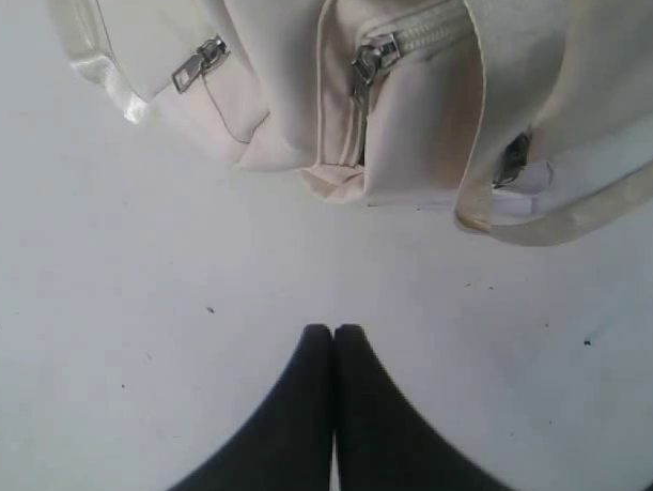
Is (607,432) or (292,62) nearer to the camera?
(292,62)

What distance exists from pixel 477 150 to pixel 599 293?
0.488 ft

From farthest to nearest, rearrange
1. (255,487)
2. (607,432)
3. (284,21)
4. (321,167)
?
(607,432) → (321,167) → (284,21) → (255,487)

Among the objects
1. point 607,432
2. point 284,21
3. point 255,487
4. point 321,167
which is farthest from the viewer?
point 607,432

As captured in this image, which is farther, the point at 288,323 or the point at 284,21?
the point at 288,323

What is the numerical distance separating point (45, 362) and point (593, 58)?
304mm

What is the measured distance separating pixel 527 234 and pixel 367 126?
6.11 inches

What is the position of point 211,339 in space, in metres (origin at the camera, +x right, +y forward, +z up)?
(-0.064, 0.295, -0.052)

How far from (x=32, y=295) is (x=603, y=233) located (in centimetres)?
32.4

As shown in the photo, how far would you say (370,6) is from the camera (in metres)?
0.152

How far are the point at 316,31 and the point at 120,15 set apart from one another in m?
0.159

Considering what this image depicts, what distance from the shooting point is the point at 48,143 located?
318 millimetres

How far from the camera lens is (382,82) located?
0.164 m

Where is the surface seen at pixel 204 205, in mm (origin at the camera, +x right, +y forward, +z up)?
(-72, 309, 23)

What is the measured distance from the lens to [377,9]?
0.496 feet

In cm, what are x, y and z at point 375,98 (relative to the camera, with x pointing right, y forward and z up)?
(1.6, 17.0, 4.8)

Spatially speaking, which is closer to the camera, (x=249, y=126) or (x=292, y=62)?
(x=292, y=62)

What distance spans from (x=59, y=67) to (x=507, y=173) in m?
0.275

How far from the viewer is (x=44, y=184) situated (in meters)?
0.313

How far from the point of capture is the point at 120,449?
0.286 m

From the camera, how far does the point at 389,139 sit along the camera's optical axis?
18.0cm

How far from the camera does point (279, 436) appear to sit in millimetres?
75

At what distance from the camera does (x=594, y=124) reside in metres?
0.241
